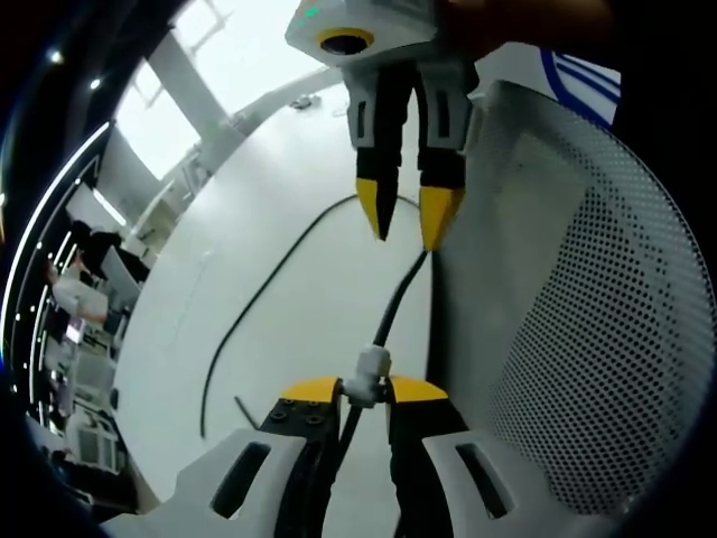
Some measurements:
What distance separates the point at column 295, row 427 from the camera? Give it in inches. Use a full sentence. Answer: The estimated depth of the point at column 295, row 427 from the camera is 2.5 in.
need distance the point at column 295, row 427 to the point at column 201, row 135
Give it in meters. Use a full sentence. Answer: The actual distance between the point at column 295, row 427 and the point at column 201, row 135 is close to 3.292 m.
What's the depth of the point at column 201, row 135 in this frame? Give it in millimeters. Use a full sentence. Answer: Measured from the camera, the point at column 201, row 135 is 2039 mm away.
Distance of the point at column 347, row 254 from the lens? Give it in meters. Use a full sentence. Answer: The camera sees the point at column 347, row 254 at a depth of 0.369 m.
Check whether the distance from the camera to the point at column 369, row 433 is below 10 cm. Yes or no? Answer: no
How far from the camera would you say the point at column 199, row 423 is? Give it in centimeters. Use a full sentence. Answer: From the viewpoint of this photo, the point at column 199, row 423 is 28.2 cm away.
